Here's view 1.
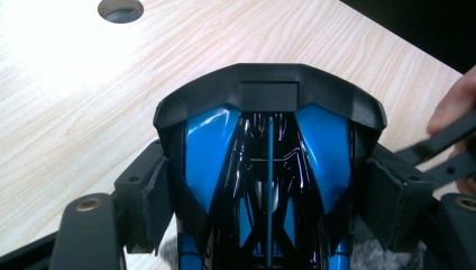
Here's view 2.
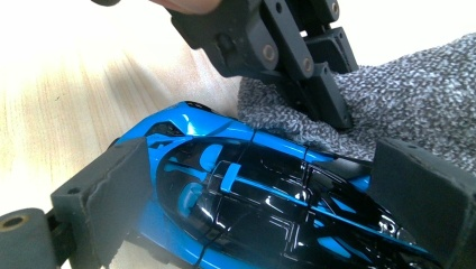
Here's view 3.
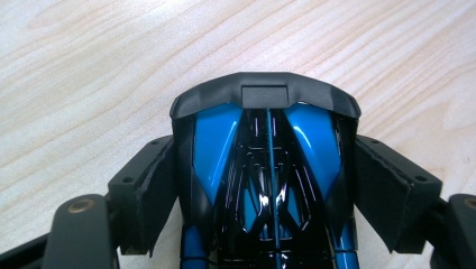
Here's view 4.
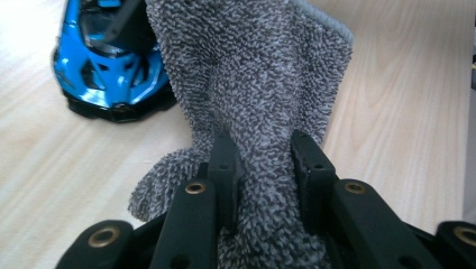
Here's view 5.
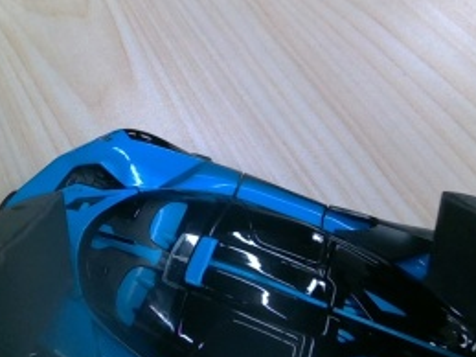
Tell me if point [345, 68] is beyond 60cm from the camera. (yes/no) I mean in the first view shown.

no

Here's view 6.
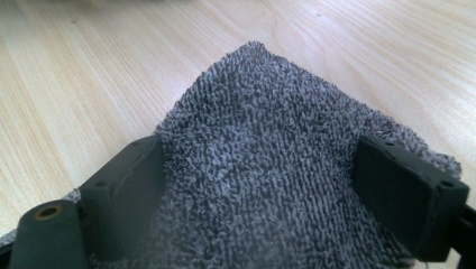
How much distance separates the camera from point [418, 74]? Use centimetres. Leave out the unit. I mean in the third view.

13.6

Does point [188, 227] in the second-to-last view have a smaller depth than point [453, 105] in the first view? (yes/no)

yes

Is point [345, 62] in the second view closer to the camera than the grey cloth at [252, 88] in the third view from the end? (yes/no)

no

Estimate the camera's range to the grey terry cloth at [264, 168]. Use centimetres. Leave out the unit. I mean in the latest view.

8.3

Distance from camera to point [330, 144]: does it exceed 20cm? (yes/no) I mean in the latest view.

no

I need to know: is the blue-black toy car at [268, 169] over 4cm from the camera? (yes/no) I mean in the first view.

yes

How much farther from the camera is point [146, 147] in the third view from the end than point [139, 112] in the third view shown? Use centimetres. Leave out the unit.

2.7

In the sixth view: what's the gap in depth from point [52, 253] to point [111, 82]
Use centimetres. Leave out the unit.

9.1

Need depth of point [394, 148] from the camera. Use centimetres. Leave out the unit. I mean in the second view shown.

6.9

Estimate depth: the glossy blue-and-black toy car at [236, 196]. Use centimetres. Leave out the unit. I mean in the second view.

8.9

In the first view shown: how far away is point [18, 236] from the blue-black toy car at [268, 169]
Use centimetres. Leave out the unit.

19.5

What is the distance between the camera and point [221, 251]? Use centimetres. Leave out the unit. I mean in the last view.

7.1

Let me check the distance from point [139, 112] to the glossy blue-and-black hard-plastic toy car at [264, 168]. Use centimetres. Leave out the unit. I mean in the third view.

7.3

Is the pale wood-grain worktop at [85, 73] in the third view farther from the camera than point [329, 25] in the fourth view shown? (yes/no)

yes

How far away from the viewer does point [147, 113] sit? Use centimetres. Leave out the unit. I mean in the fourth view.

15.5

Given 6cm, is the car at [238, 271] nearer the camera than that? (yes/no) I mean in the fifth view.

no

